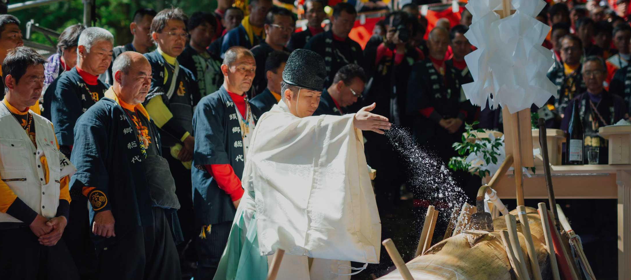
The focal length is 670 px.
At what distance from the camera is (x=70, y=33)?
16.2 ft

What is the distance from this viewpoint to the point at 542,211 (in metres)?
3.43

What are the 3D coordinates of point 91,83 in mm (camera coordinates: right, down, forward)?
(-1516, -384, 4524)

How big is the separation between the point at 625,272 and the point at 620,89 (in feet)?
11.0

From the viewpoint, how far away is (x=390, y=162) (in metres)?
7.05

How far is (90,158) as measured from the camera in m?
3.83

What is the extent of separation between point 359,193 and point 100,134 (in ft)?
5.28

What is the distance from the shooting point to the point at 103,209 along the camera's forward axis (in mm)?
3818

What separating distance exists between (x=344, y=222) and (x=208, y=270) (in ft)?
5.57

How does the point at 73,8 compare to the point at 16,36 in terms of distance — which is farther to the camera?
the point at 73,8

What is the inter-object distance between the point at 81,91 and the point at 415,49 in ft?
14.0

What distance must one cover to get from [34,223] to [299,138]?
1516 mm

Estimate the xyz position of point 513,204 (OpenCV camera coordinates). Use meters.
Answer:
(1.94, 0.63, 6.53)

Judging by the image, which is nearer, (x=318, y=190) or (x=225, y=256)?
(x=318, y=190)

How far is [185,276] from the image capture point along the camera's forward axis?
5.58 m

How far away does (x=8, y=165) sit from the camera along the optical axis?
3.60 meters

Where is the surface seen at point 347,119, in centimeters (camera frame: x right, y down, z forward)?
(16, -10, 325)

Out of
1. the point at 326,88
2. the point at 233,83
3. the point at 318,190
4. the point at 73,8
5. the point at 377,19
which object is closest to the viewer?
the point at 318,190

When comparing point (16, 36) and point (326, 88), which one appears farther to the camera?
point (326, 88)

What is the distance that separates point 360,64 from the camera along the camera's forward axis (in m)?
7.27

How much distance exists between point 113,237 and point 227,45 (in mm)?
3339

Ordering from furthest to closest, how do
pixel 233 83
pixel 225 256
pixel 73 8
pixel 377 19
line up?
pixel 73 8, pixel 377 19, pixel 233 83, pixel 225 256

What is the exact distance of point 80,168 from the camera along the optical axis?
3818 millimetres
